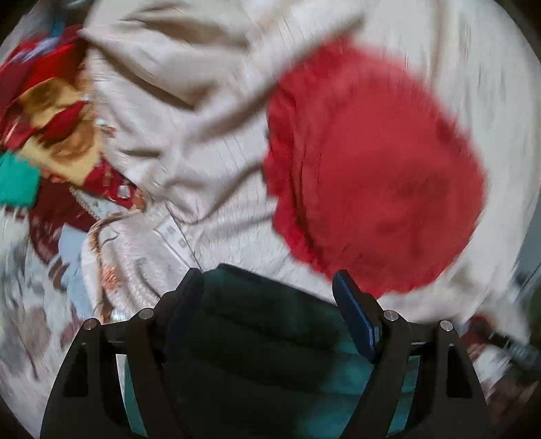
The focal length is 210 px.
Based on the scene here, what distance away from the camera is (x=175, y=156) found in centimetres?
24.5

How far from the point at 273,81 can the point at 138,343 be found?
0.955 feet

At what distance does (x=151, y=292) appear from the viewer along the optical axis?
0.19m

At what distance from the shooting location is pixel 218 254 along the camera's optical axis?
0.27m

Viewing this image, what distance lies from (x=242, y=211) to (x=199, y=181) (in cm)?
7.0

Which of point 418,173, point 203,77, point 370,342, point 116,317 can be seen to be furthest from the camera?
point 203,77

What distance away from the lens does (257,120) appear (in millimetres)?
275

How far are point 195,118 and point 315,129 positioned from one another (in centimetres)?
15.4

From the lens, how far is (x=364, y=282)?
0.30 meters

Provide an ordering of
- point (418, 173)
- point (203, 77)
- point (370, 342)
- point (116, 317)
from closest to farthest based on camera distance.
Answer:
1. point (370, 342)
2. point (116, 317)
3. point (418, 173)
4. point (203, 77)

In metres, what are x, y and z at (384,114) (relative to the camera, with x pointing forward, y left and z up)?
(0.193, -0.130, 0.119)

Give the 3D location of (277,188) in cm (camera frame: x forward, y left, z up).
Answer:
(28.0, -0.9, 4.1)

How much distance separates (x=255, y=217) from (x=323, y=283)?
139 millimetres

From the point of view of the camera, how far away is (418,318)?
12.13 inches

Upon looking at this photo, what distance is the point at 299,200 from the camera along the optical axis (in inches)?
9.87

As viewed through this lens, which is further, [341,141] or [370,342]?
[341,141]

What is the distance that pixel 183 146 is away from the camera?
24.5cm

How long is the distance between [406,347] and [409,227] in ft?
0.78

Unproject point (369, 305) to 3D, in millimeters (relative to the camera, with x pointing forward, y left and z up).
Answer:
(77, -42, -36)

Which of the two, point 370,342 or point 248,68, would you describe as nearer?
point 370,342

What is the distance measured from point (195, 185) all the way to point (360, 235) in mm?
222

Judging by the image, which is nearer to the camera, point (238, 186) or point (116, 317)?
point (116, 317)

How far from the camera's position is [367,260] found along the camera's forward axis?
26.6cm
